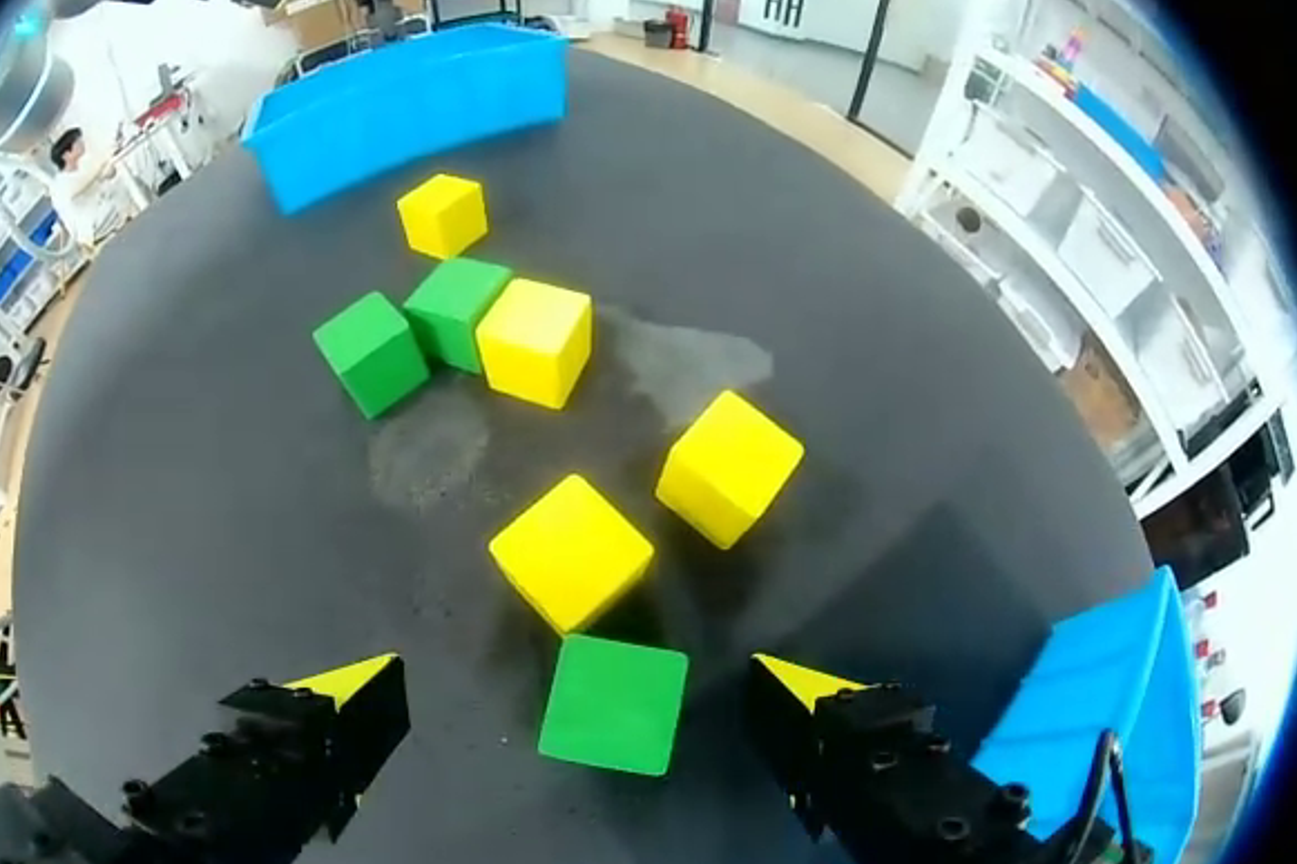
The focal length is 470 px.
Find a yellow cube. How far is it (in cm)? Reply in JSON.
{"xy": [570, 552], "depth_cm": 11.2}
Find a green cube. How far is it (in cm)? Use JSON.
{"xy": [612, 704], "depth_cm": 9.6}
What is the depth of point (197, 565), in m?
0.139
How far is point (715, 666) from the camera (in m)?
0.129
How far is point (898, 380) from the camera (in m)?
0.172
